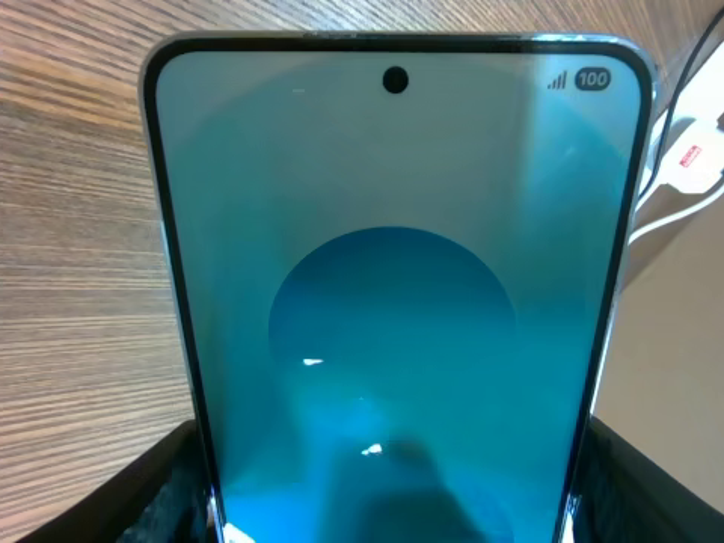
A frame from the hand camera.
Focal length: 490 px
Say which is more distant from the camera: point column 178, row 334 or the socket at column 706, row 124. It's the socket at column 706, row 124.
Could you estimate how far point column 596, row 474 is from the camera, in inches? 2.9 inches.
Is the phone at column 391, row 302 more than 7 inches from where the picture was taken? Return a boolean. false
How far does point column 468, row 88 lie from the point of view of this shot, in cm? Estimated at 6.4 centimeters.
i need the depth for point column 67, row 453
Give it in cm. 24.2 centimeters, roughly.
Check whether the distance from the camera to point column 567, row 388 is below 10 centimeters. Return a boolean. true
